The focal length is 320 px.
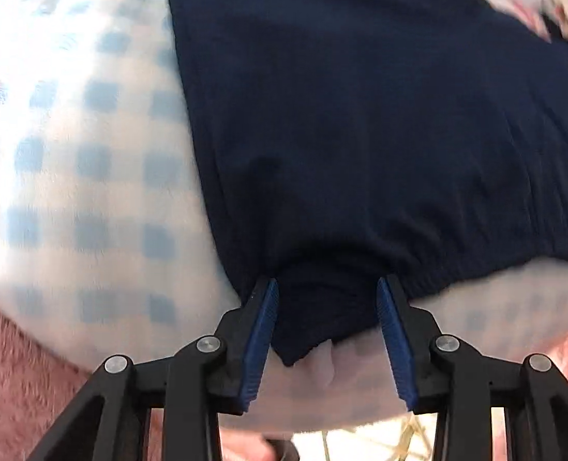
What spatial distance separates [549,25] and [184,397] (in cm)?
51.6

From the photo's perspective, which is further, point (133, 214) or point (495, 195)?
point (495, 195)

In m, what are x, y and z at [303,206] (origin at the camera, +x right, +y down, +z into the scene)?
(0.008, -0.010, 0.130)

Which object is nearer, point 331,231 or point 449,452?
point 449,452

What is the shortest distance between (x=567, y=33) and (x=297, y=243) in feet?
1.385

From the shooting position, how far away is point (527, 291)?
0.510 ft

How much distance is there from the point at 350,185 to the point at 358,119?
0.118 ft

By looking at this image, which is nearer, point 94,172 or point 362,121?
point 94,172

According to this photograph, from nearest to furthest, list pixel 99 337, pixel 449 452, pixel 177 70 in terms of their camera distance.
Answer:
pixel 449 452 → pixel 99 337 → pixel 177 70

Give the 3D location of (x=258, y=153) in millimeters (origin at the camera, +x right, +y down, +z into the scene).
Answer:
(-11, -33, 133)

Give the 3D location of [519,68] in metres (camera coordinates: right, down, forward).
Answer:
(0.188, -0.130, 0.181)

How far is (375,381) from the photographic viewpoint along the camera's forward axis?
136 mm

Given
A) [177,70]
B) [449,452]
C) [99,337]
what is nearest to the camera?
[449,452]

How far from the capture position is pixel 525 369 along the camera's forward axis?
5.9cm

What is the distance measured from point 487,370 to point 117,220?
0.142 metres

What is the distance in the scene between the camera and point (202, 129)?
0.443 feet

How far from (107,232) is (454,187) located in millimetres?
164

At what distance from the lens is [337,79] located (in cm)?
14.7

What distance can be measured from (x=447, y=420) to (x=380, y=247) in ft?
0.285

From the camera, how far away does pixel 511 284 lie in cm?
15.3

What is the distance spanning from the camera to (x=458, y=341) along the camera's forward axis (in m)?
0.072

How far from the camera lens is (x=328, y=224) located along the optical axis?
12.9 centimetres

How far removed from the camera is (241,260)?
0.128 meters
